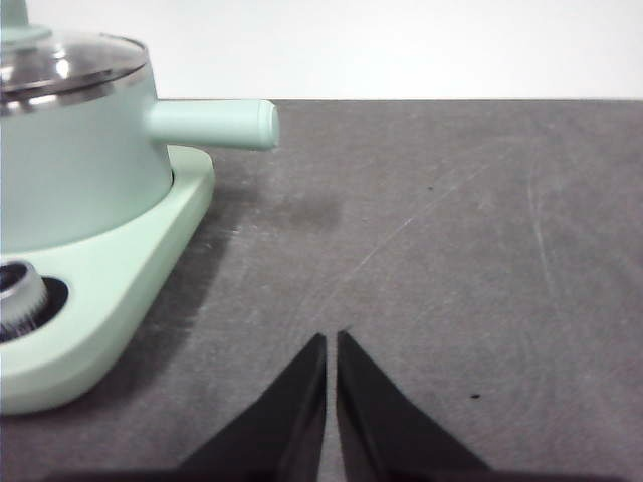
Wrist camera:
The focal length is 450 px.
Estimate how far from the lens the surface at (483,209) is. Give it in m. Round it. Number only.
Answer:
0.42
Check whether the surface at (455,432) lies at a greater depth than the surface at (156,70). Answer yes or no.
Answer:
No.
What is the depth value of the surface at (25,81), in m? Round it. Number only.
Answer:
0.23
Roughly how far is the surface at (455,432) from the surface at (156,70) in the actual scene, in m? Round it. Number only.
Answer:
0.68
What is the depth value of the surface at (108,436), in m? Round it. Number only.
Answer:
0.23
